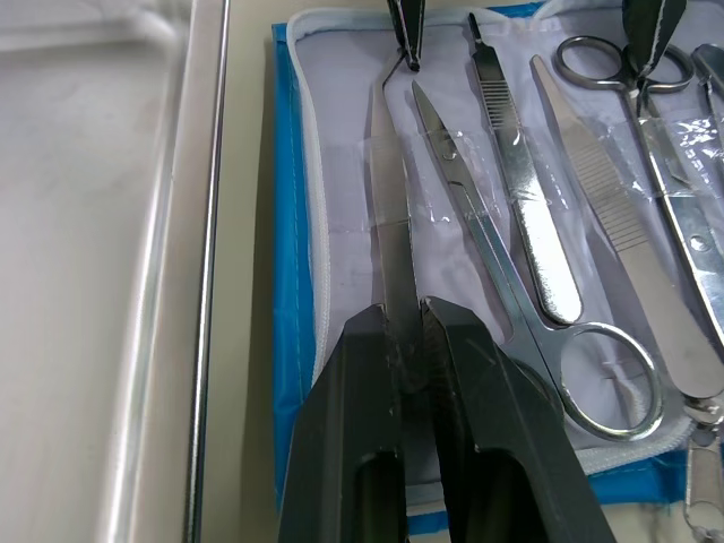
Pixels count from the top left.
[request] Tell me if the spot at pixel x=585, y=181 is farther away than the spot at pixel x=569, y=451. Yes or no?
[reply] yes
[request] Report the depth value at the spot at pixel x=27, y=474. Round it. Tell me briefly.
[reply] I'd estimate 10 cm.
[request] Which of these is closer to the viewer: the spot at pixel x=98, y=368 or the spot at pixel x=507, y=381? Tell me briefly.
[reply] That would be the spot at pixel x=507, y=381.
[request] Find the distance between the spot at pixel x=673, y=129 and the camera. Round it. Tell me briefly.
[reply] Somewhere near 13 cm.
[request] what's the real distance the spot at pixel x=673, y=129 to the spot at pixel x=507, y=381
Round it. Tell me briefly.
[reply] They're about 11 cm apart.
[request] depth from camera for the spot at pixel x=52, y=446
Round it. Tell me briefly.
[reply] The depth is 10 cm.
